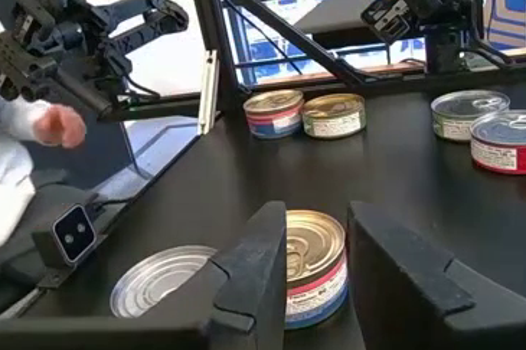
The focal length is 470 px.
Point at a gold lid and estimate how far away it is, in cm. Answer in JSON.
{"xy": [332, 105], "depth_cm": 61.4}
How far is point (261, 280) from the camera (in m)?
0.068
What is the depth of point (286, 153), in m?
0.577
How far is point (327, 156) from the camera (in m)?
0.546
